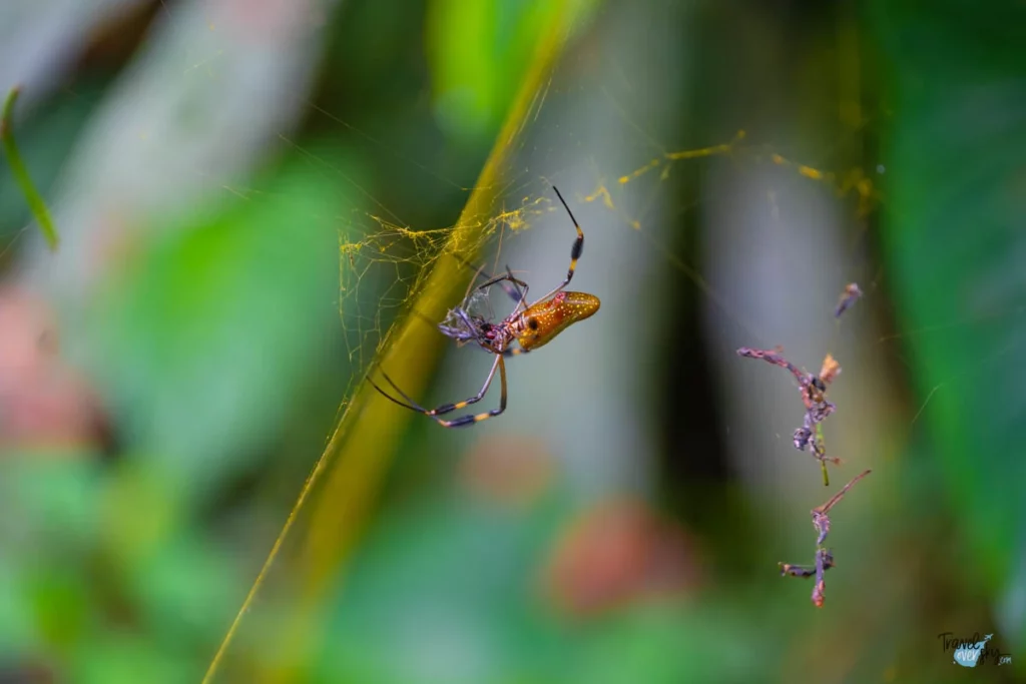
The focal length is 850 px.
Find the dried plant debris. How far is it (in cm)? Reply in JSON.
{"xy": [820, 549], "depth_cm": 23.3}
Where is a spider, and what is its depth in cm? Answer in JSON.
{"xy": [507, 329], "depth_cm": 22.8}
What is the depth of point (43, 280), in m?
0.237
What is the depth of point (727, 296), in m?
0.251
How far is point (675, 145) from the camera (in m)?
0.259
